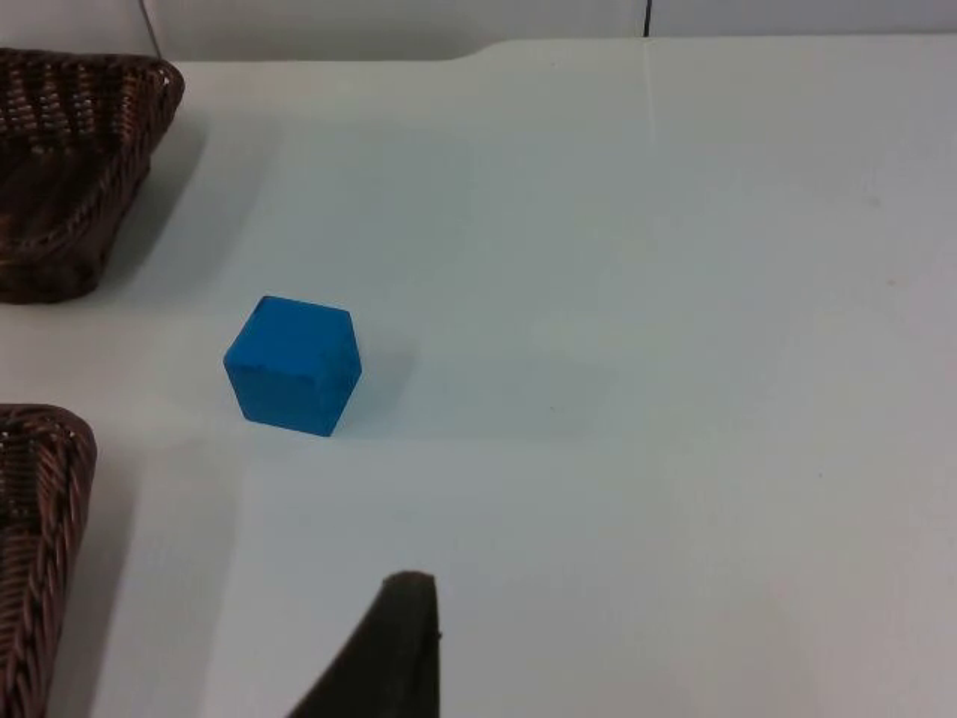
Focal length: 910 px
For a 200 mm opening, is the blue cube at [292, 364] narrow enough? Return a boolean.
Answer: true
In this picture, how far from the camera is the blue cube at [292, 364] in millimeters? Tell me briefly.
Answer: Close to 449 mm.
